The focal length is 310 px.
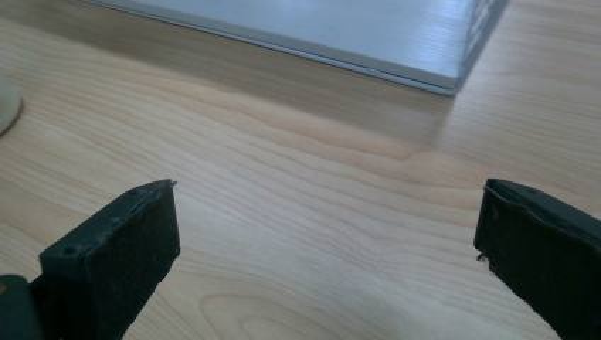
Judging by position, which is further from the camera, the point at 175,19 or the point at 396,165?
the point at 175,19

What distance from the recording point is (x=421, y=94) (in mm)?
215

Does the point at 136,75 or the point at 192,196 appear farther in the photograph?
the point at 136,75

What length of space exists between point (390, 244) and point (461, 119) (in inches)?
4.03

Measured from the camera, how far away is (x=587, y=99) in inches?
8.21

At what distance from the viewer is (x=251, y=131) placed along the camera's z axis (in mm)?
202

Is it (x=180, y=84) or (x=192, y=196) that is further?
(x=180, y=84)

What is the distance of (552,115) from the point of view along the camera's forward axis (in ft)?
0.663

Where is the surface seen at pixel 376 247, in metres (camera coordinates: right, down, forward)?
(0.039, 0.040, 0.159)

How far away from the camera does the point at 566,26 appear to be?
0.825 ft

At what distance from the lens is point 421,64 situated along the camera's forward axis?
0.211 m

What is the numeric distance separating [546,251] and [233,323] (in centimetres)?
12.5

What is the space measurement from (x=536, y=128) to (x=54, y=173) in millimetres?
306

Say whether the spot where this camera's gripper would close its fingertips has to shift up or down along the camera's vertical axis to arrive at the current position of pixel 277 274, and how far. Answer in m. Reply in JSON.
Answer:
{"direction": "down", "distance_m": 0.045}

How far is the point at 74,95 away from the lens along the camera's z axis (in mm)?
226

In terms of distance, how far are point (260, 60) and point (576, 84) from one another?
9.00 inches

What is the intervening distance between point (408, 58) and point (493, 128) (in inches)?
2.86

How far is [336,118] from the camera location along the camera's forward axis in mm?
205

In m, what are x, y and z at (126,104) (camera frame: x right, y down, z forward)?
(-0.124, -0.047, 0.219)

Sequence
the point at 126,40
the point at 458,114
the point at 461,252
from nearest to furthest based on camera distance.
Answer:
the point at 461,252, the point at 458,114, the point at 126,40

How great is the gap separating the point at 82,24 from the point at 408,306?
34.1 centimetres

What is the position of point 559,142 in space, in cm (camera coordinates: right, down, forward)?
(16.2, -1.7, 19.1)

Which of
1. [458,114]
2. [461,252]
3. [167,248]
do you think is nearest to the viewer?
[167,248]

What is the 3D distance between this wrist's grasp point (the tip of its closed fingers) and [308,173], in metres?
0.071

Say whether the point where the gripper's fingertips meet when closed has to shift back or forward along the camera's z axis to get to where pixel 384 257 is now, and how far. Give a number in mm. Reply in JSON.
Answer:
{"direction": "forward", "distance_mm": 44}

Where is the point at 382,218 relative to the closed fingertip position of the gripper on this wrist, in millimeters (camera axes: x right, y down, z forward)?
(36, 20, 55)

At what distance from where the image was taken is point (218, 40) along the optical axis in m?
0.254
